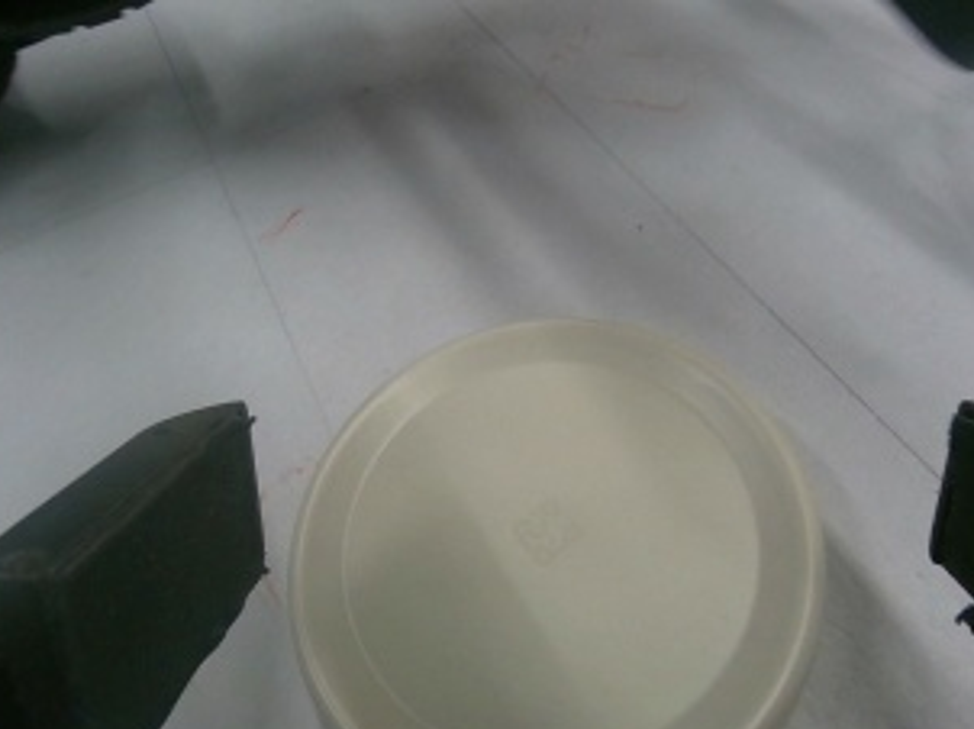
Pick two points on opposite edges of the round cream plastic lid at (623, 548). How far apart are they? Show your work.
Physical span ≈ 7.9 cm
Endpoints: (295, 548), (820, 548)
Span in pixels = 820 - 295 = 525 px
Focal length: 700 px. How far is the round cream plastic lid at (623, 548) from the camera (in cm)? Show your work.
Distance from the camera = focal length × physical span / span in pixels = 700 × 7.9 / 525 = 10.5 cm
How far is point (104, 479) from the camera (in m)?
0.07
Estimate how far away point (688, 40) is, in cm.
20.4
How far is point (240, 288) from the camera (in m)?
0.17
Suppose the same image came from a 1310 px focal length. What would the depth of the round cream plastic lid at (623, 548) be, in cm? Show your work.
Distance from the camera = focal length × physical span / span in pixels = 1310 × 7.9 / 525 = 19.7 cm
